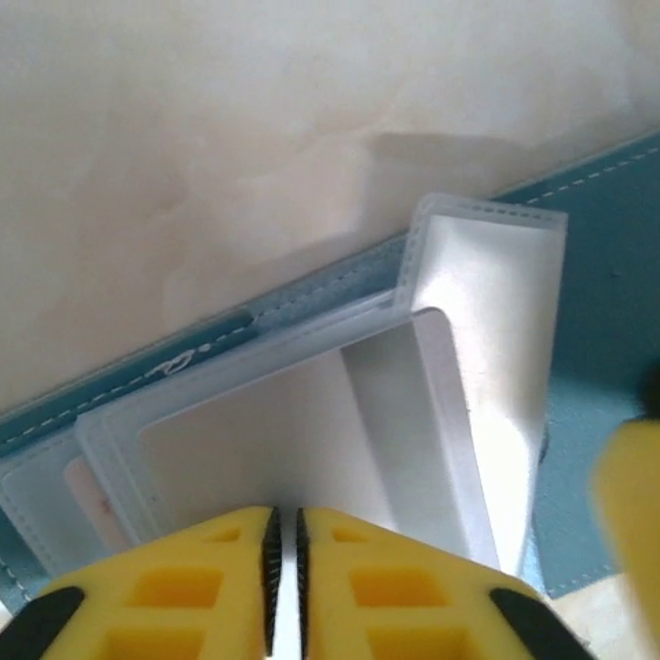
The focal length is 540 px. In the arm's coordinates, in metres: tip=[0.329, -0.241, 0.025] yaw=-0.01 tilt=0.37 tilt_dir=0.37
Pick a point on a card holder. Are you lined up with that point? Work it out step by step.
Card holder: pixel (622, 263)
Where the gripper would land: (286, 530)
Gap right in the image ≈ 0.069 m
Gap up in the image ≈ 0.043 m
Image right, in the arm's axes = (cos(yaw), sin(yaw)) = (cos(-0.01), sin(-0.01)) = (1.000, -0.010)
Image up, in the arm's axes = (-sin(yaw), cos(yaw)) = (0.010, 1.000)
Move = gap right × image right + gap up × image up = 0.069 × (1.000, -0.010) + 0.043 × (0.010, 1.000) = (0.069, 0.042) m
New position = tip + move = (0.329, -0.241) + (0.069, 0.042) = (0.398, -0.199) m
Distance to move = √(0.069² + 0.042²) = 0.081 m
Lined up (within 0.02 m)? 0.081 ≥ 0.02, so no
